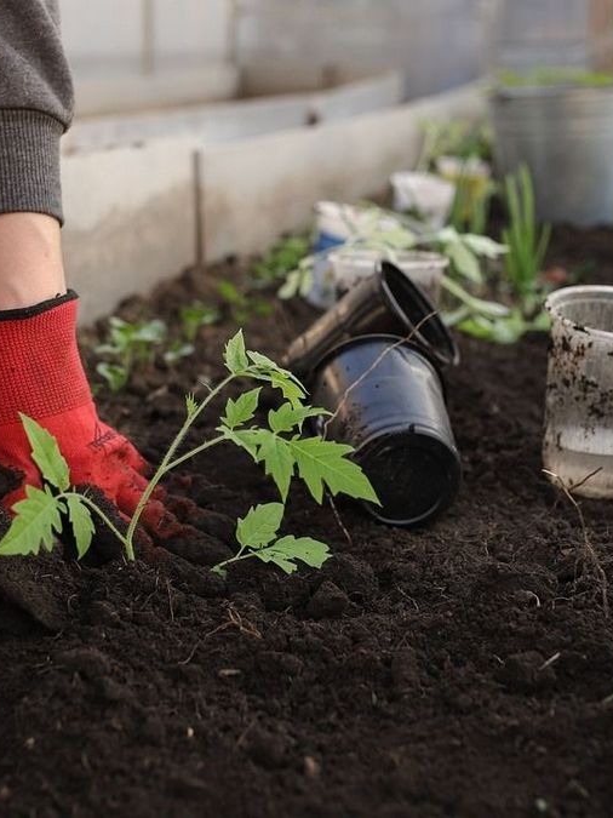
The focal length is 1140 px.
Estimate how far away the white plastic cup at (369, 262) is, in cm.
260.5
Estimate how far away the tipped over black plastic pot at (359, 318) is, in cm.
202.0
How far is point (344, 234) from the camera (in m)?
2.928
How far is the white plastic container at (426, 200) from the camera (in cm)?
364.1
